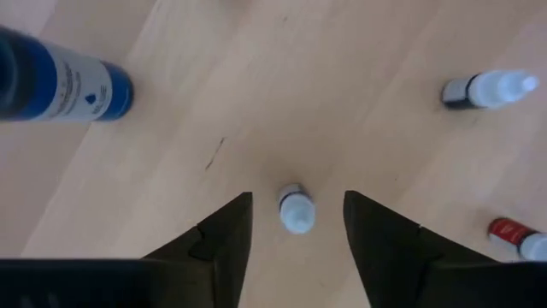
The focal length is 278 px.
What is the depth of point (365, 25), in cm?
15.8
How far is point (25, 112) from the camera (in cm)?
10.3
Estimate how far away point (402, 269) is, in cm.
6.7
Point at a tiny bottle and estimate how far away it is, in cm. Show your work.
Pixel: (296, 210)
Endpoints: (279, 209), (314, 209)
Size in pixels = 314 - 279 = 35 px
Actual size ≈ 1.8 cm
Depth = focal length × actual size / size in pixels = 278 × 1.8 / 35 = 14.3 cm
